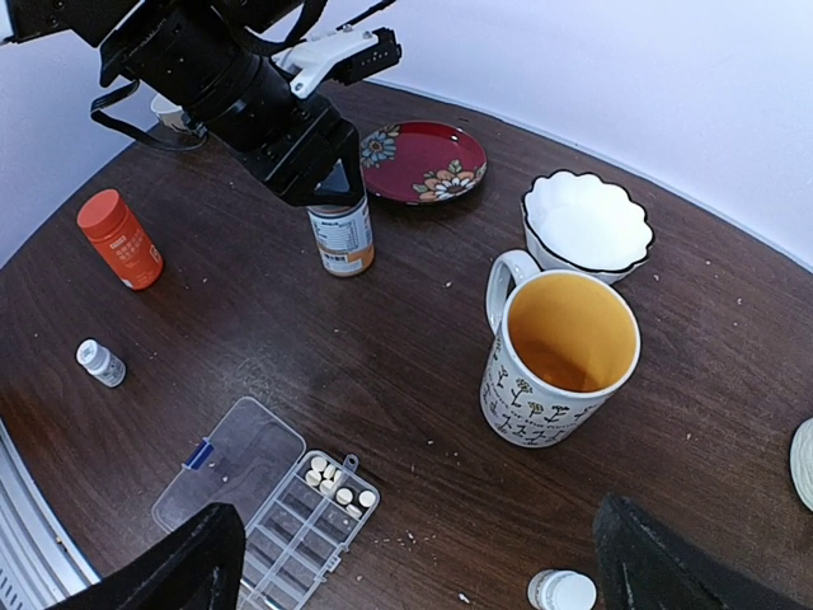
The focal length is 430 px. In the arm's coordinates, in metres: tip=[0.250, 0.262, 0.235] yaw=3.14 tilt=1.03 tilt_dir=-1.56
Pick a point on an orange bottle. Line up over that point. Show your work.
Orange bottle: pixel (106, 219)
Spot straight below the gripper: (426, 556)
Gap right in the image ≈ -0.290 m
Gap up in the image ≈ 0.247 m
Image right, in the arm's axes = (cos(yaw), sin(yaw)) = (cos(3.14), sin(3.14)) = (-1.000, 0.002)
Image up, in the arm's axes = (-sin(yaw), cos(yaw)) = (-0.002, -1.000)
Move = gap right × image right + gap up × image up = -0.290 × (-1.000, 0.002) + 0.247 × (-0.002, -1.000) = (0.290, -0.248) m
Goal = tip + move = (0.250, 0.262) + (0.290, -0.248) = (0.540, 0.014) m
Length of the move = √(0.290² + (-0.248)²) = 0.382 m
Lined up to begin with (within 0.02 m)? 0.382 ≥ 0.02, so no
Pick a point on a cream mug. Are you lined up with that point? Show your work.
Cream mug: pixel (565, 348)
Spot straight below the gripper: (426, 556)
Gap right in the image ≈ 0.109 m
Gap up in the image ≈ 0.140 m
Image right, in the arm's axes = (cos(yaw), sin(yaw)) = (cos(3.14), sin(3.14)) = (-1.000, 0.002)
Image up, in the arm's axes = (-sin(yaw), cos(yaw)) = (-0.002, -1.000)
Move = gap right × image right + gap up × image up = 0.109 × (-1.000, 0.002) + 0.140 × (-0.002, -1.000) = (-0.109, -0.140) m
Goal = tip + move = (0.250, 0.262) + (-0.109, -0.140) = (0.141, 0.122) m
Length of the move = √((-0.109)² + (-0.140)²) = 0.177 m
Lined up (within 0.02 m)? 0.177 ≥ 0.02, so no
